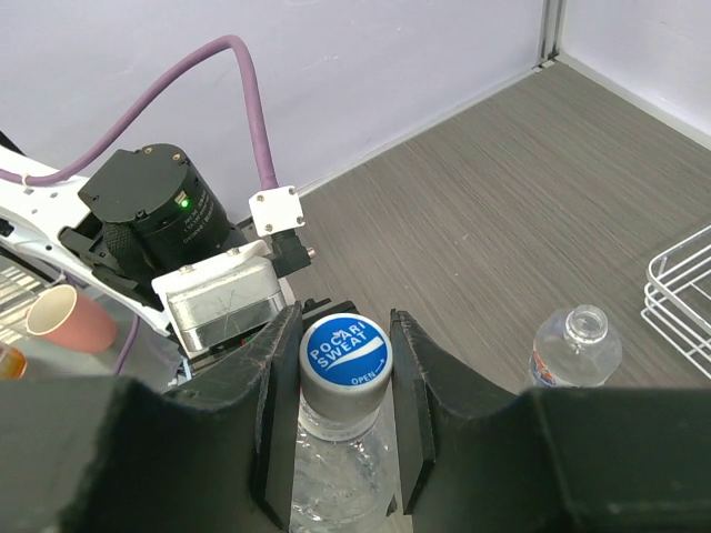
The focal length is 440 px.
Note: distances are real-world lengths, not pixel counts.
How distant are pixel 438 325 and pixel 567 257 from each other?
0.655ft

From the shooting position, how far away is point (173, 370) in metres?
0.651

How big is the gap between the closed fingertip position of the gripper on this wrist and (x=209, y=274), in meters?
0.059

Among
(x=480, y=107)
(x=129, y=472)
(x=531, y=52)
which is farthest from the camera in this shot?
(x=531, y=52)

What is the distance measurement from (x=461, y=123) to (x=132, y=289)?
2.159 ft

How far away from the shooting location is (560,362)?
1.222ft

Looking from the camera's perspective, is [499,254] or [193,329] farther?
[499,254]

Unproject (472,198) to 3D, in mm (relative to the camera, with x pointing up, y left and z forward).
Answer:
(107, -182, 683)

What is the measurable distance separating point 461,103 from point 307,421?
2.707 ft

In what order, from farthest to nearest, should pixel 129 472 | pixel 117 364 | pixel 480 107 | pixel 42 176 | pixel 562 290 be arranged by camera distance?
1. pixel 480 107
2. pixel 117 364
3. pixel 562 290
4. pixel 42 176
5. pixel 129 472

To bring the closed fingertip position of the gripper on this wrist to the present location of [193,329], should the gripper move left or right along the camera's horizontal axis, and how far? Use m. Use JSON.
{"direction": "left", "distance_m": 0.058}

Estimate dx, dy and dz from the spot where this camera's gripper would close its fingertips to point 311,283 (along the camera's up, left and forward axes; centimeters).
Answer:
(-0.9, 6.7, 52.1)

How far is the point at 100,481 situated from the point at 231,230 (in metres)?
0.245

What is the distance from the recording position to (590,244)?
590 millimetres

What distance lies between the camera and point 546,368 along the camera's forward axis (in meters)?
0.390

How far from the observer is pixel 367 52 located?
0.713 m

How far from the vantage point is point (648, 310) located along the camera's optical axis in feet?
1.688

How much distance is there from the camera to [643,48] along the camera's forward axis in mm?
683

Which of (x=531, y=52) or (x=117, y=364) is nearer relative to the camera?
(x=117, y=364)

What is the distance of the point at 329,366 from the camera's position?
12.4cm

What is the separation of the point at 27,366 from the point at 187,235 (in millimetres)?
690

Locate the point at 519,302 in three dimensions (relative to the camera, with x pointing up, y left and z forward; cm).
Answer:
(-4.8, -21.3, 57.0)

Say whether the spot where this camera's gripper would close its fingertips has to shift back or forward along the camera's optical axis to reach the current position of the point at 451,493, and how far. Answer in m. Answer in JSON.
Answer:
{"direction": "back", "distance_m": 0.084}

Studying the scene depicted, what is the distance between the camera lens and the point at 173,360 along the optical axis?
0.660 metres

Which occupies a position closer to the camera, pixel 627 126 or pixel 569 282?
pixel 569 282

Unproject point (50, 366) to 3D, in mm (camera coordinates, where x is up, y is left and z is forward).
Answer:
(-165, 501, 704)

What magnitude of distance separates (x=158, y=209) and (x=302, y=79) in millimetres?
557
